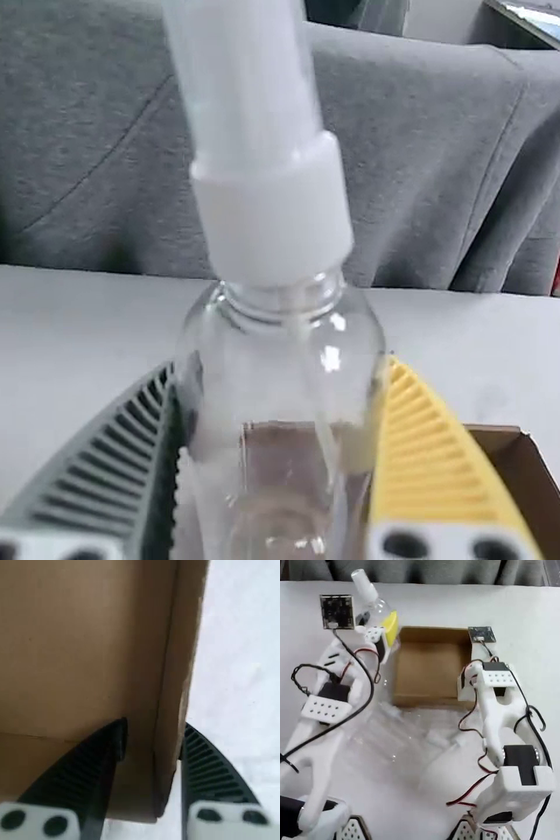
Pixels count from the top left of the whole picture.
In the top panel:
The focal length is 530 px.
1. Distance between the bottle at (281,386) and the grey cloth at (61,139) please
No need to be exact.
0.29 metres
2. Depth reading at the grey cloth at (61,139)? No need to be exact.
0.32 metres
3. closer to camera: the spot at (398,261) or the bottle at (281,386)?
the bottle at (281,386)
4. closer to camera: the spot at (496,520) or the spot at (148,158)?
the spot at (496,520)
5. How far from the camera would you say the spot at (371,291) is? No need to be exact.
0.44 metres
